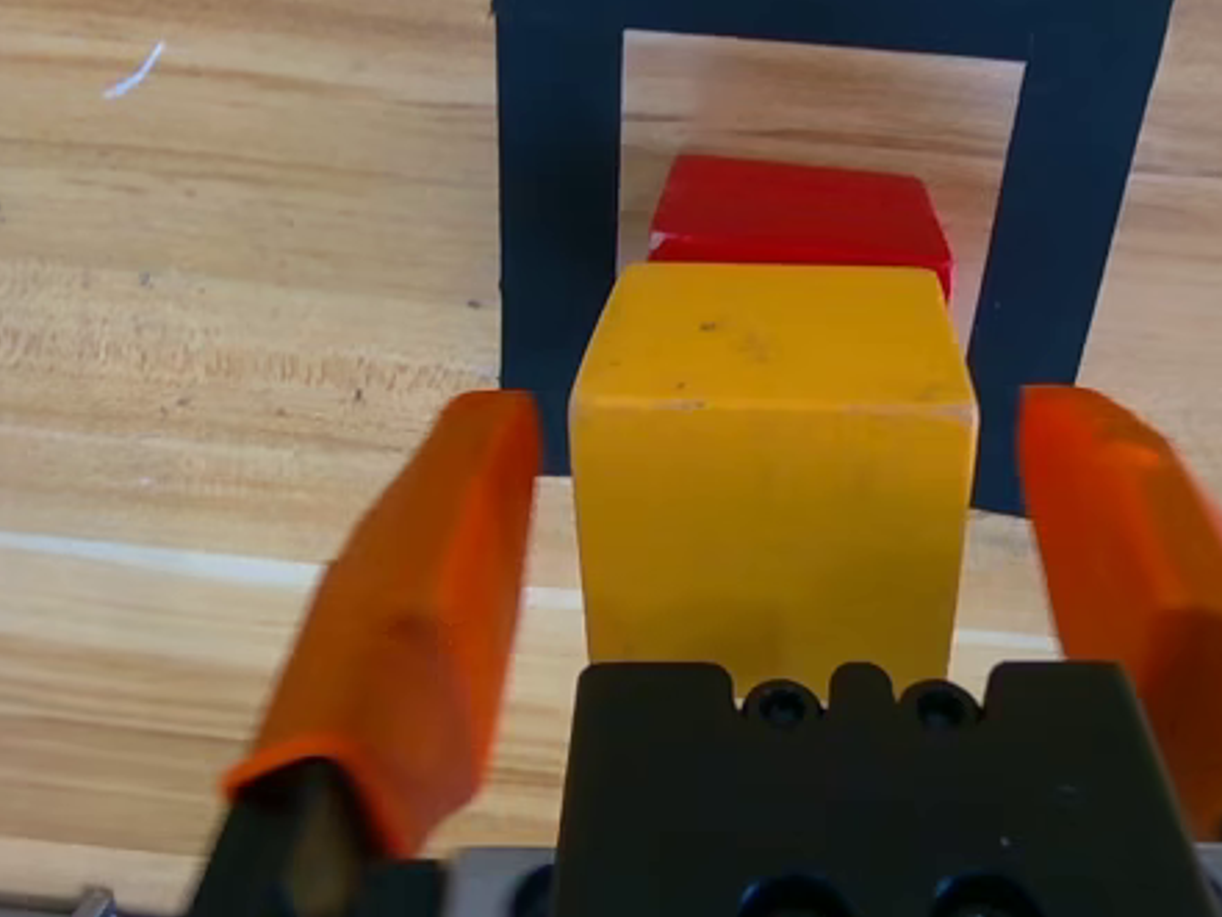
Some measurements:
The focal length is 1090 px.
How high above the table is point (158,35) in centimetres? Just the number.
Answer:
0.0
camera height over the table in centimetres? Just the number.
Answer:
17.2
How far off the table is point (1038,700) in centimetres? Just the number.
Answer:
11.1
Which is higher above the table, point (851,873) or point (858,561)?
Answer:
point (851,873)
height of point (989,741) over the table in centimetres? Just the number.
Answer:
11.5
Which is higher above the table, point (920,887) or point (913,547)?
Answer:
point (920,887)
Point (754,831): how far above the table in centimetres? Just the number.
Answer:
12.3
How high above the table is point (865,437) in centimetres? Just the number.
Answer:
7.6
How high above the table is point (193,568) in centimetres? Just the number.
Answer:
0.0
